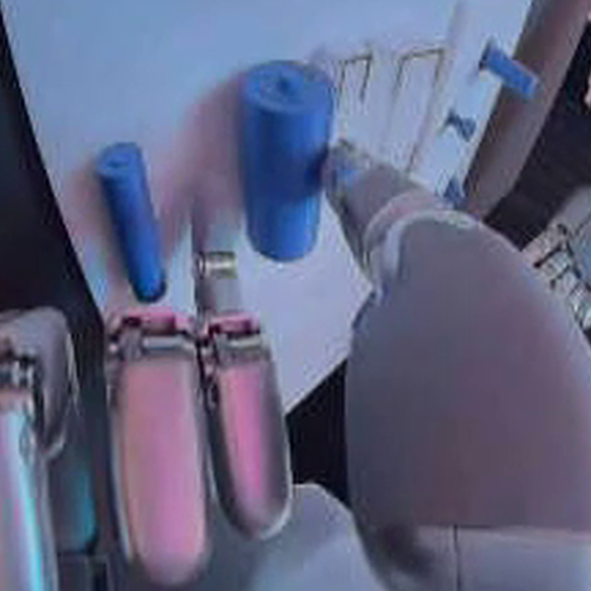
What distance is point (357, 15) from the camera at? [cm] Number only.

14.3

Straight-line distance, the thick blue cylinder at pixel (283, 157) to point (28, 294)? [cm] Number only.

10.0

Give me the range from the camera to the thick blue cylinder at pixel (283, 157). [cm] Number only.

12.7

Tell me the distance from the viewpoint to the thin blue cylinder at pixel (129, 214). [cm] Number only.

10.4

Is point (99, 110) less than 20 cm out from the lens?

yes

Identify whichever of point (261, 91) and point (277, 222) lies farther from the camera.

point (277, 222)

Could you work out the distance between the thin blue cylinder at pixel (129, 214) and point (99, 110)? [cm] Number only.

2.7

